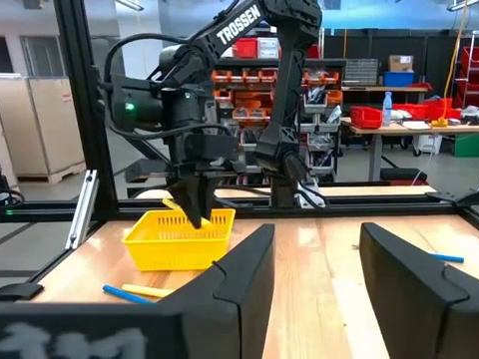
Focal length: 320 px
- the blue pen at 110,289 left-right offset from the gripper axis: 0.248 metres left.
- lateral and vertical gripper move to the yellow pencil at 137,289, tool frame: 0.211 metres left, 0.231 metres down.
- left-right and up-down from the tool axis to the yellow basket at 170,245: 0.176 metres left, 0.191 metres down.
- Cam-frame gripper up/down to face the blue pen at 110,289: Down.
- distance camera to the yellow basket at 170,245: 0.453 metres.
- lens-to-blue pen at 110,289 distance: 0.427 metres.
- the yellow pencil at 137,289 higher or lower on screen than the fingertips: Lower.
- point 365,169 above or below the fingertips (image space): Above.
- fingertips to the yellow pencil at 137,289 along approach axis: 0.252 metres.
